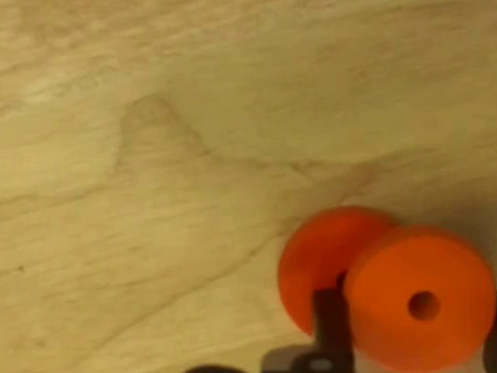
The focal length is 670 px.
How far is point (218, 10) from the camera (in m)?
0.160
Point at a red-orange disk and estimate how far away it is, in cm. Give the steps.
Position in the image: (342, 228)
Edges: (284, 306), (362, 207)
Apparent span = sqrt((362 - 284)^2 + (306 - 207)^2) = 126 px
True span ≈ 3.2 cm
Distance = focal length * true span / apparent span = 670 * 3.2 / 126 = 17.0 cm
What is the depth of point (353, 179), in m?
0.170
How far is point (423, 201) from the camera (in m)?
0.171
